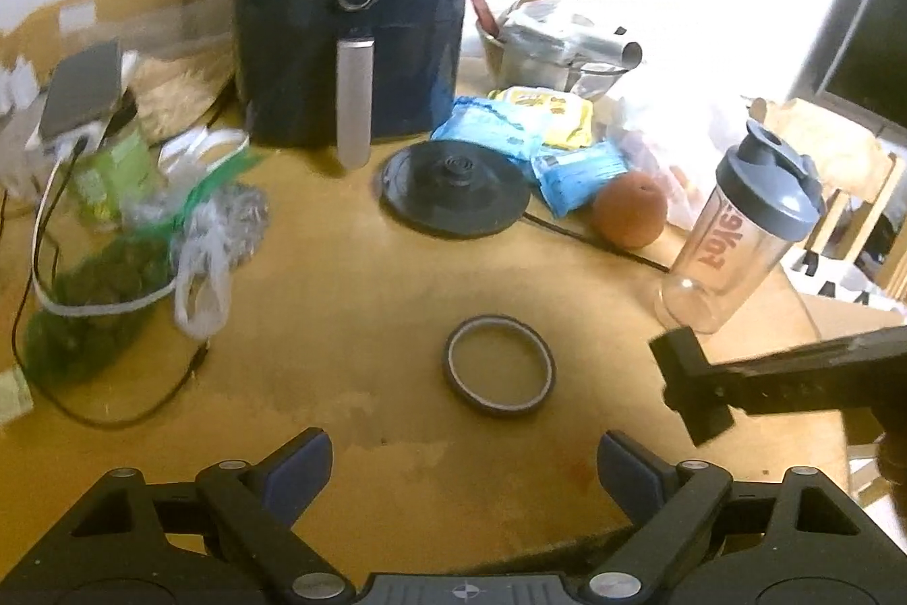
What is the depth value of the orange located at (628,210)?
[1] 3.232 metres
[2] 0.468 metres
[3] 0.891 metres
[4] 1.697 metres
2
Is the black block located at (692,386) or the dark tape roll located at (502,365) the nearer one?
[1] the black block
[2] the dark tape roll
1
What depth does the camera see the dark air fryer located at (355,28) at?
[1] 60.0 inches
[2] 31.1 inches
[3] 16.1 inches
3
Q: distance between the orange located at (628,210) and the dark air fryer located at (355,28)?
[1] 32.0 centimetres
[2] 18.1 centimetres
1
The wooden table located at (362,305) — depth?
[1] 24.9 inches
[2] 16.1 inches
2
